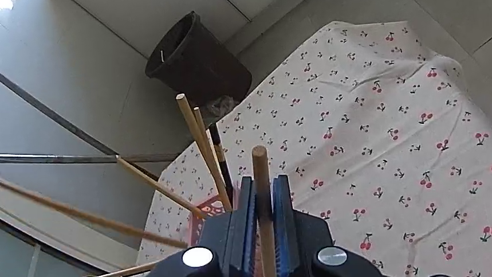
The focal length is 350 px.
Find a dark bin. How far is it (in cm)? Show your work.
Pixel: (189, 61)
Endpoints: (176, 91), (225, 47)
Apparent size = √((225 − 176)² + (91 − 47)²) = 66 px
Actual size ≈ 21.6 cm
Distance from the camera = focal length × actual size / apparent size = 350 × 21.6 / 66 = 114.5 cm
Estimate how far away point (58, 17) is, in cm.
104.6
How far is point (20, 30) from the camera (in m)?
0.868
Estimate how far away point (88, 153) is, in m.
0.858
